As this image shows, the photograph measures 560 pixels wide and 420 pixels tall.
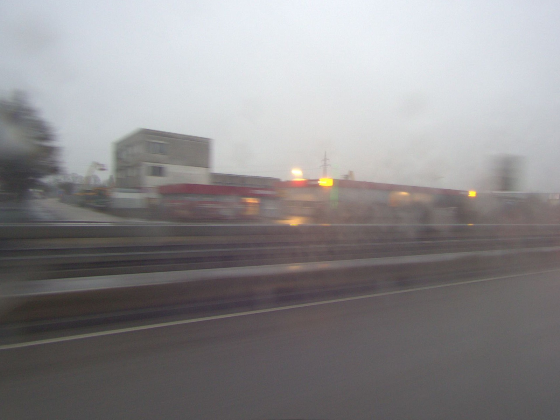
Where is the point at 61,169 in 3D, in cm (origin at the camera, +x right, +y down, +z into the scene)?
(-2555, -455, 4168)

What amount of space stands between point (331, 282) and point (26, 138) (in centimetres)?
3392

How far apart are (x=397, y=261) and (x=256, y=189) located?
3206cm

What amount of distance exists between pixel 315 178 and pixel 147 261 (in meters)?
44.7

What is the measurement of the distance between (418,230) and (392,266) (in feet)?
3.84

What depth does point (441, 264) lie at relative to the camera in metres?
9.16

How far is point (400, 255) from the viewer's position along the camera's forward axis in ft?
26.7

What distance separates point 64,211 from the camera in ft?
16.9

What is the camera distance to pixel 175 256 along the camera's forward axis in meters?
5.75

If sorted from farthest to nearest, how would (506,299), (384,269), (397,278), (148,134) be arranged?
1. (148,134)
2. (384,269)
3. (397,278)
4. (506,299)

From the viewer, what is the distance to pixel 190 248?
6.24 m

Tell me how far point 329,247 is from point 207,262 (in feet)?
8.42

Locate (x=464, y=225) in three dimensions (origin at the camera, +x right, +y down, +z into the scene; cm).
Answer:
(531, 44, 963)

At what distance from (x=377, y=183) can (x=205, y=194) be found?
2688 cm

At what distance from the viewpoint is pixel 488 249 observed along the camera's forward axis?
1100 cm

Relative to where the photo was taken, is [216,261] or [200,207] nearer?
[216,261]

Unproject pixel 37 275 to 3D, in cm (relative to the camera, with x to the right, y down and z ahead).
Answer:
(-331, 86, 488)

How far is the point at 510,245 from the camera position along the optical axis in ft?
34.8

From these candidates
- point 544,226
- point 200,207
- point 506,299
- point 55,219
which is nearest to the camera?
point 55,219

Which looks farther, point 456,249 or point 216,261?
point 456,249

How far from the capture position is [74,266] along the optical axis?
16.7ft

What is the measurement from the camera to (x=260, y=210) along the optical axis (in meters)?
36.0

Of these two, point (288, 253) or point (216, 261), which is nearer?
point (216, 261)
